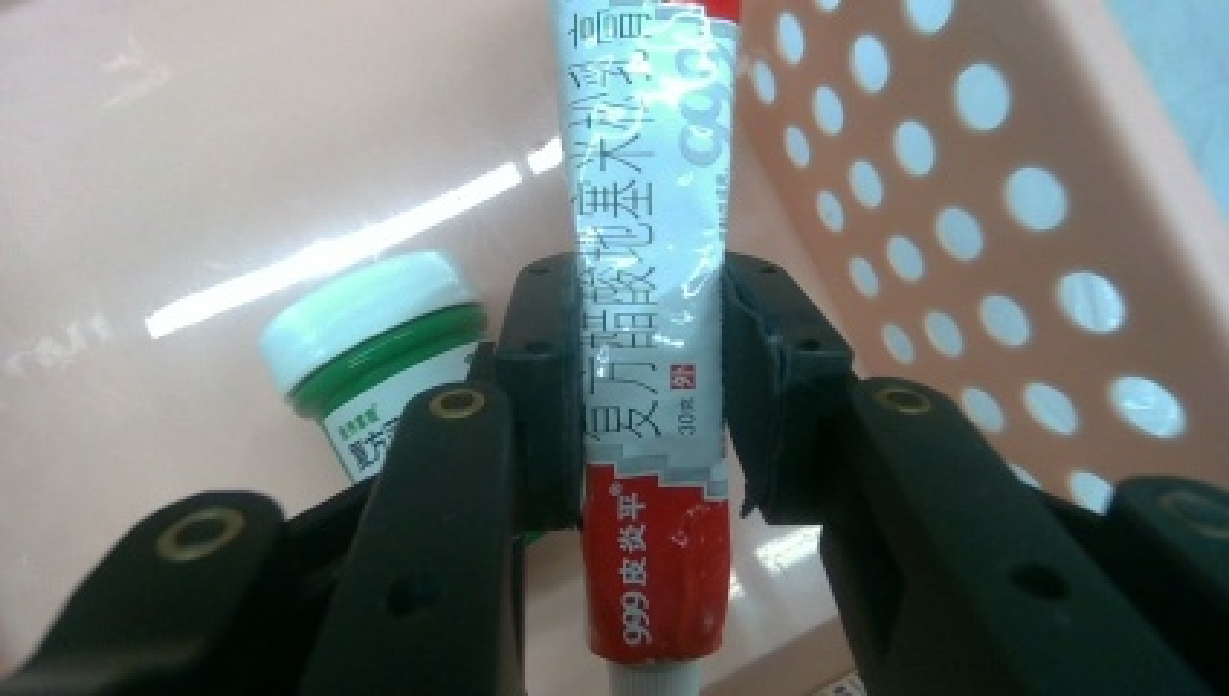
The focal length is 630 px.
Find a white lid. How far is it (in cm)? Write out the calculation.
Pixel: (407, 285)
Edge pixels: (264, 358), (454, 265)
Size in pixels = √((454 - 264)² + (358 - 265)²) = 212 px
True size ≈ 3.6 cm
Depth = focal length × true size / size in pixels = 630 × 3.6 / 212 = 10.7 cm
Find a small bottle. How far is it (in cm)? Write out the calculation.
Pixel: (378, 340)
Edge pixels: (301, 414), (462, 281)
Size in pixels = √((462 - 301)² + (414 - 281)²) = 209 px
True size ≈ 3.7 cm
Depth = focal length × true size / size in pixels = 630 × 3.7 / 209 = 11.2 cm
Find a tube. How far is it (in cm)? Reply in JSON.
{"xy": [647, 50], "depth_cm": 9.0}
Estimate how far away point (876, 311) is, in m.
0.129
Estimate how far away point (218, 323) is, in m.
0.141
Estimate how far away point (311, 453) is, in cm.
13.9
